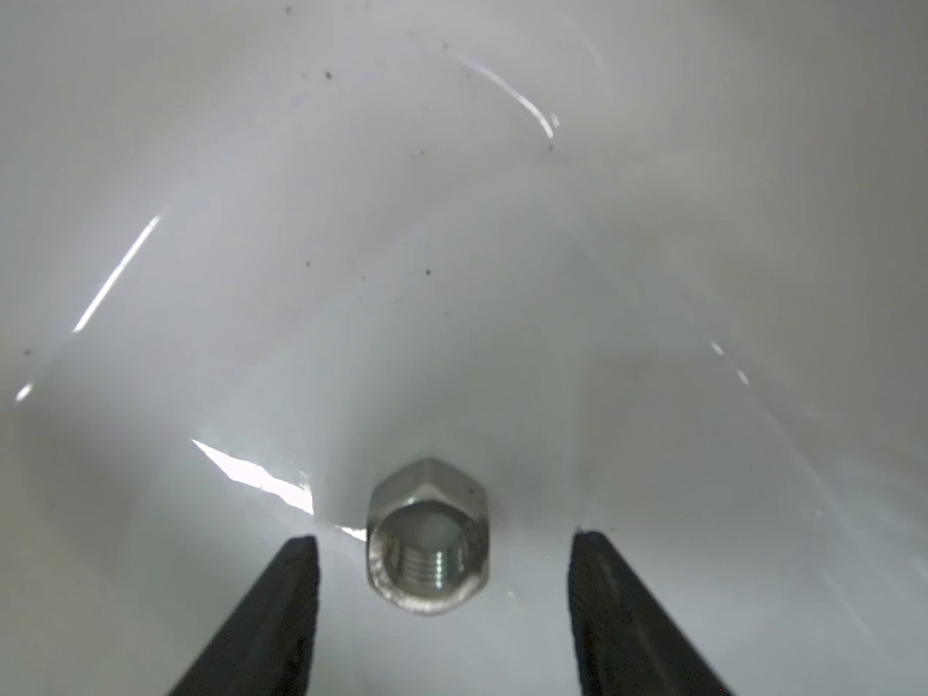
- Does a 12 mm opening suffice to grasp the silver nut across its width? Return a boolean.
= false
- i need the depth for the silver nut
I need it in millimeters. Leave out the unit.
= 102
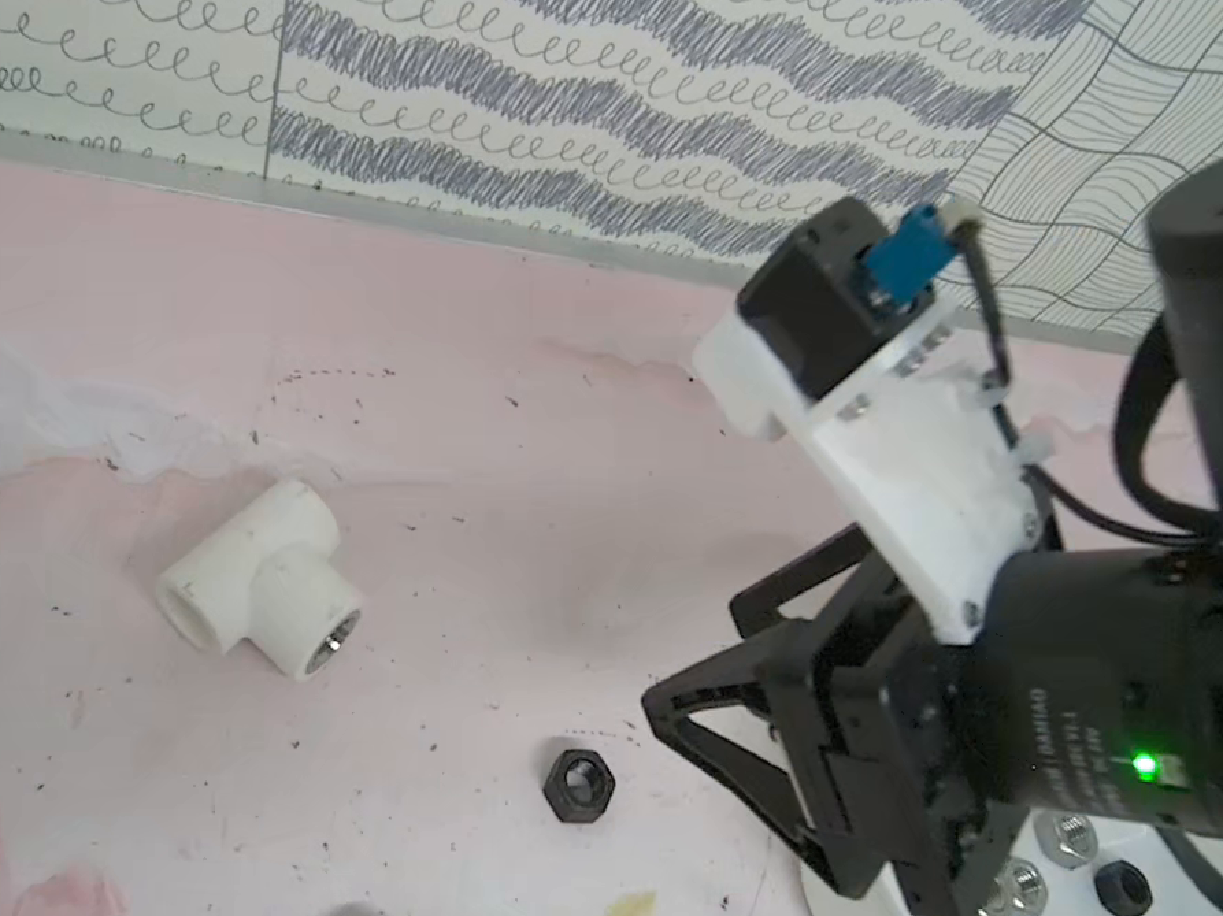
- Does a 30 mm opening suffice to grasp the white T-shaped fitting across its width? Return a boolean.
= false
- i need the depth for the white T-shaped fitting
I need it in millimeters. Leave out the unit.
= 323
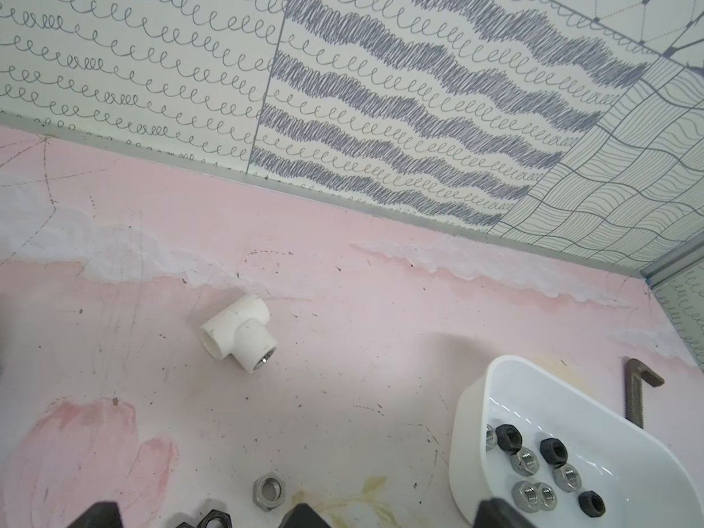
- i need the depth for the silver nut seen at (269, 489)
I need it in millimeters. Leave out the unit.
= 301
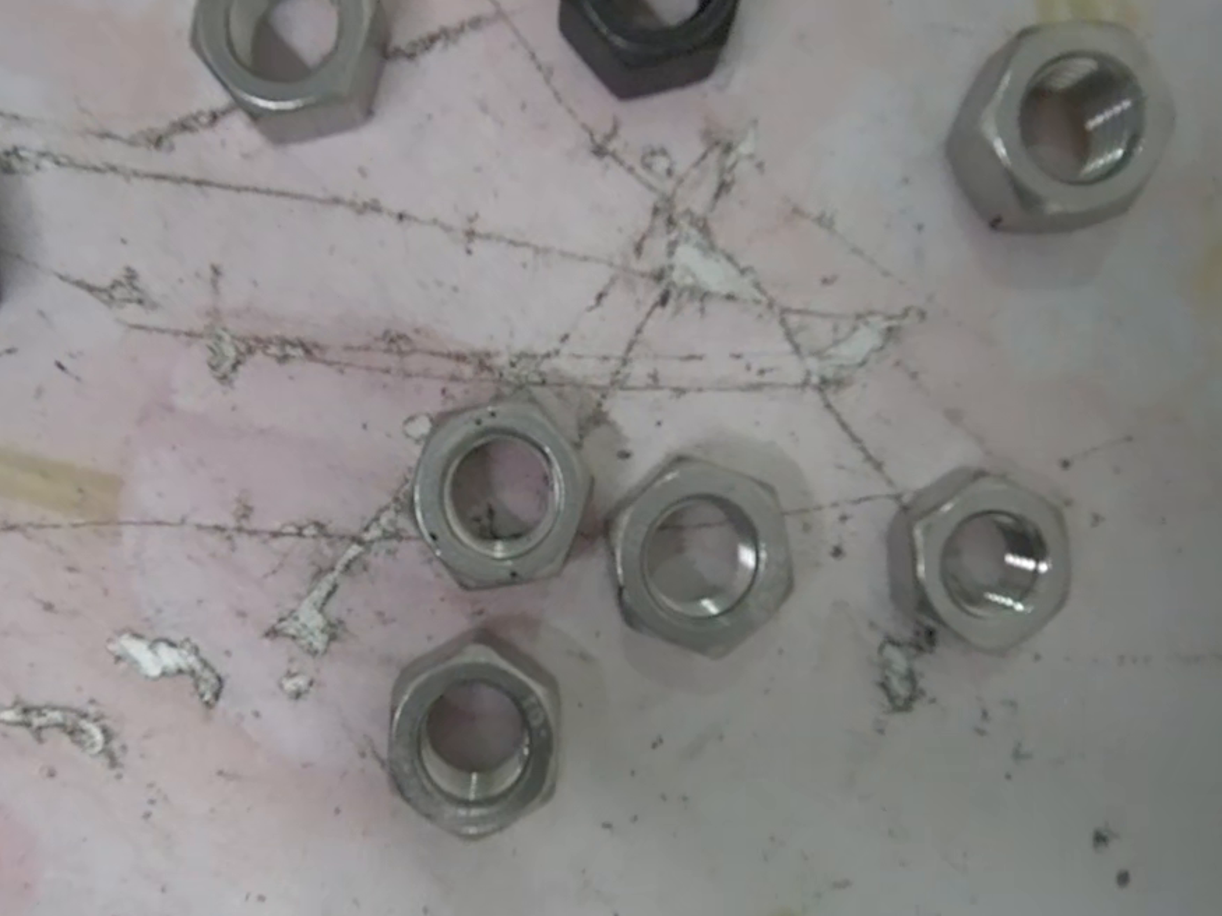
- i need the depth for the silver hex nut seen at (704, 622)
I need it in millimeters. Leave out the unit.
= 132
